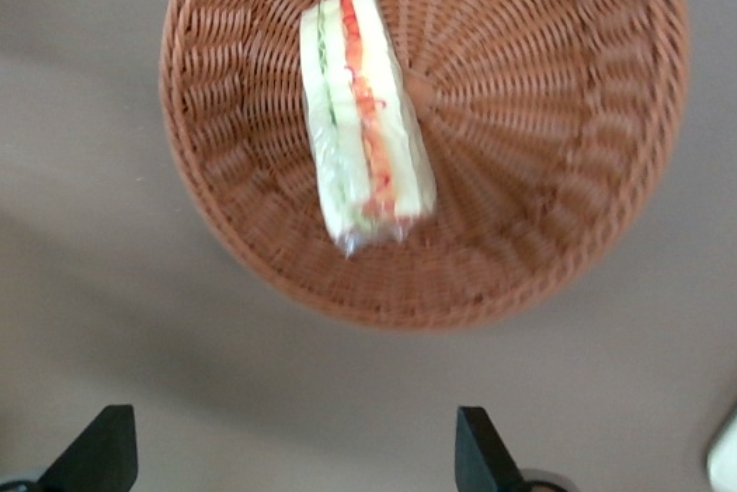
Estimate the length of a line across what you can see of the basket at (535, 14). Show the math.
Real size ≈ 29.1 cm
Opposite edges: (164, 111), (681, 111)
Size in pixels = 681 − 164 = 517 px
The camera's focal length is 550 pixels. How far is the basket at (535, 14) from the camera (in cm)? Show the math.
Distance from the camera = focal length × real size / size in pixels = 550 × 29.1 / 517 = 31.0 cm
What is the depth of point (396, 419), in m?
0.45
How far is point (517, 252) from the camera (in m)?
0.35
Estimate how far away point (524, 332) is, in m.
0.41
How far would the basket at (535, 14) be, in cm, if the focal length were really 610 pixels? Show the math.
Distance from the camera = focal length × real size / size in pixels = 610 × 29.1 / 517 = 34.3 cm
